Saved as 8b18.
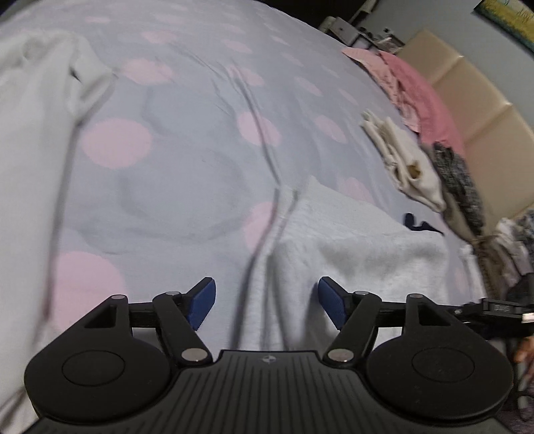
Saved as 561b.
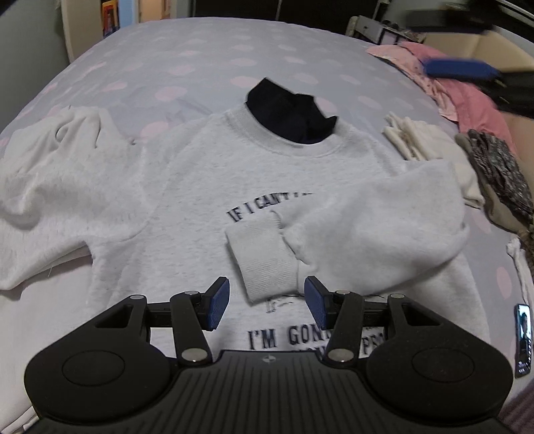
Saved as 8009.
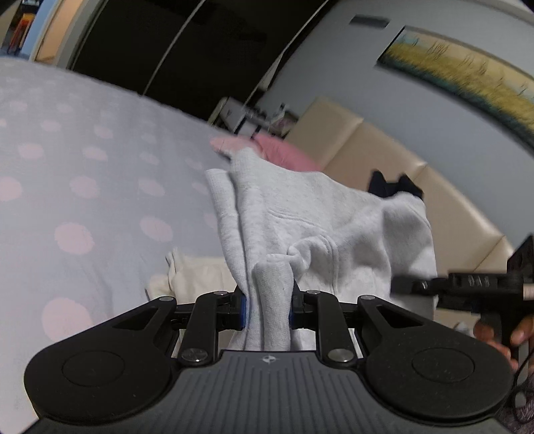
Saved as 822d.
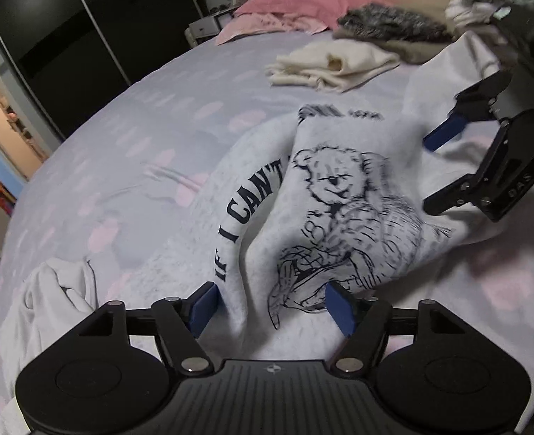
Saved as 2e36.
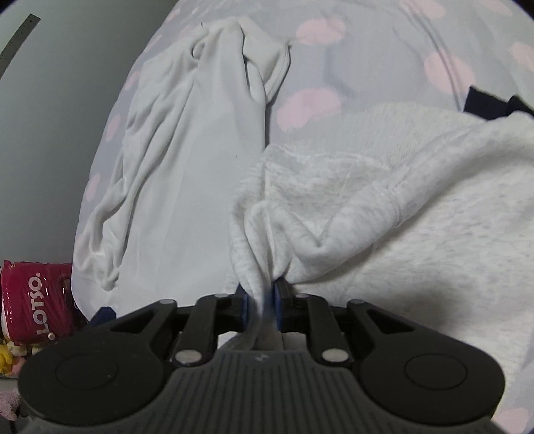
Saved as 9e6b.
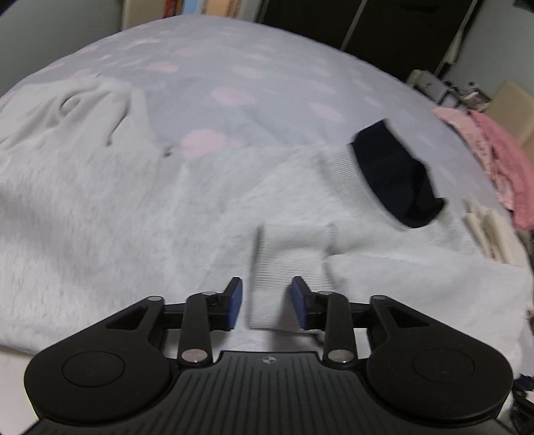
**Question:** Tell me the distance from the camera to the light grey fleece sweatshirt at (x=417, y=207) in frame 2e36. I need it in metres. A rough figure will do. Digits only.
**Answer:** 0.11

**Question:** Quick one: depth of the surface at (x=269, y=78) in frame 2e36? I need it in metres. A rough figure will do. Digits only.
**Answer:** 0.26

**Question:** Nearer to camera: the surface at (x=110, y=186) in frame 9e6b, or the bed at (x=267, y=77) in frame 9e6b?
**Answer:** surface at (x=110, y=186) in frame 9e6b

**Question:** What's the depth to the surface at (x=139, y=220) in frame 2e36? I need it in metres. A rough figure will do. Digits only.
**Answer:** 0.33

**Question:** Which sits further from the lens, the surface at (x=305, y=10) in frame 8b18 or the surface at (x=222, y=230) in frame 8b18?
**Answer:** surface at (x=305, y=10) in frame 8b18

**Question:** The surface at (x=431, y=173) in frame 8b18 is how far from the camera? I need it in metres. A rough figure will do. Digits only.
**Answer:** 0.51

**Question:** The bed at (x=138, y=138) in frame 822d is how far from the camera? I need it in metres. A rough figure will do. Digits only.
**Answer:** 0.57

